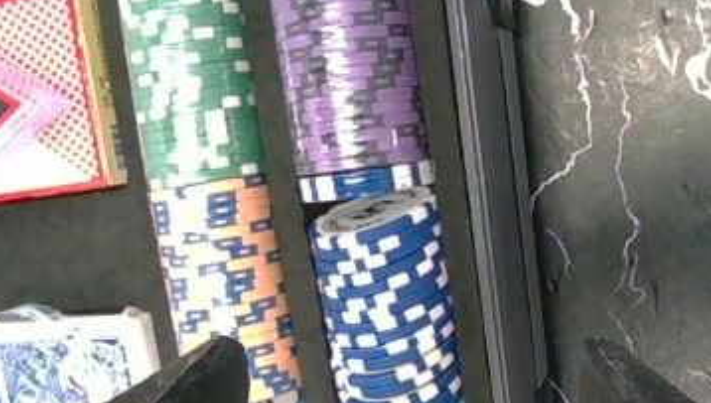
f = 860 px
### distance camera the surface at x=386, y=316
(in cm)
23.6

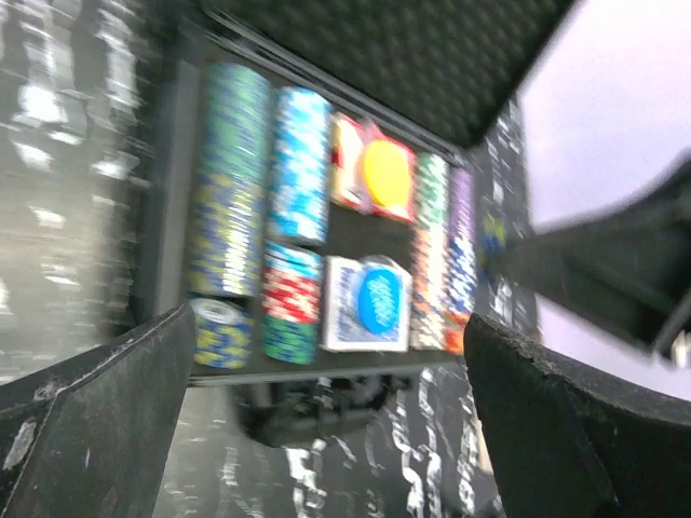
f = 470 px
### distance camera the surface at x=352, y=177
(in cm)
34.7

